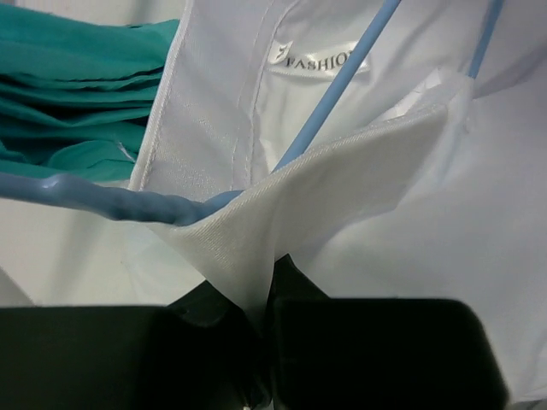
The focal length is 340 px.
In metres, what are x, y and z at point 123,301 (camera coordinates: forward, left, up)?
(0.424, 0.195, -0.118)

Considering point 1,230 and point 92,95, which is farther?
point 1,230

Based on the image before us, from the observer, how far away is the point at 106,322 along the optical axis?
0.109 feet

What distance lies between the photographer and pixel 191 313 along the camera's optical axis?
0.07m

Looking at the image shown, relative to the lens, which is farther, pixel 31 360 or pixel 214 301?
pixel 214 301

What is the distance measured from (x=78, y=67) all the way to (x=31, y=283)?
1.551 feet

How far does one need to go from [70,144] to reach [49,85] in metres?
0.06

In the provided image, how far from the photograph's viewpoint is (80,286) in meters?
0.46

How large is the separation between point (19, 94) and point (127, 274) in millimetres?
294

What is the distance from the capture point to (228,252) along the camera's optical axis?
0.09 m

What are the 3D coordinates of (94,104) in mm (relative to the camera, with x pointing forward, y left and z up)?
(204, 112, 65)

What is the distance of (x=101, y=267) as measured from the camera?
43.4 centimetres

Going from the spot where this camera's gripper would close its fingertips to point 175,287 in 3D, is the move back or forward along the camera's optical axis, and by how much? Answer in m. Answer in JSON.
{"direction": "forward", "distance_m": 0.186}

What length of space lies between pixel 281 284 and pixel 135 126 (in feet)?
0.67

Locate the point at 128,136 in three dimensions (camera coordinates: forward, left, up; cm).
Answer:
(24.4, 10.8, 5.4)

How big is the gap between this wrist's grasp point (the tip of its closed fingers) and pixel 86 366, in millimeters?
119

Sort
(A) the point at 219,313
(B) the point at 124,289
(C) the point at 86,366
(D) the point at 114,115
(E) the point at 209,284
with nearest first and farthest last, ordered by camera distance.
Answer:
(C) the point at 86,366 → (A) the point at 219,313 → (E) the point at 209,284 → (D) the point at 114,115 → (B) the point at 124,289

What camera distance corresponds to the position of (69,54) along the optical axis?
0.17 m

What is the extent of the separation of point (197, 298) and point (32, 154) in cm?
17.6

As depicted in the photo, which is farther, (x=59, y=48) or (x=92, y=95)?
(x=92, y=95)

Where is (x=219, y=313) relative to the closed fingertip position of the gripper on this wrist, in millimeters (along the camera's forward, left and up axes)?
(-81, 6, -5)

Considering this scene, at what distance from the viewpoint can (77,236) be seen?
44.6cm

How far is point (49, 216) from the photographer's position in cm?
46.6

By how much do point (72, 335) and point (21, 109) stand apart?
182 millimetres

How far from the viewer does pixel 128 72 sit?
208mm

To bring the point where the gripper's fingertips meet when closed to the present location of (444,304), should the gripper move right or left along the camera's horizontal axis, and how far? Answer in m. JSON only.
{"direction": "right", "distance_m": 0.023}

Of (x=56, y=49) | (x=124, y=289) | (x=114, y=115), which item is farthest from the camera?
(x=124, y=289)
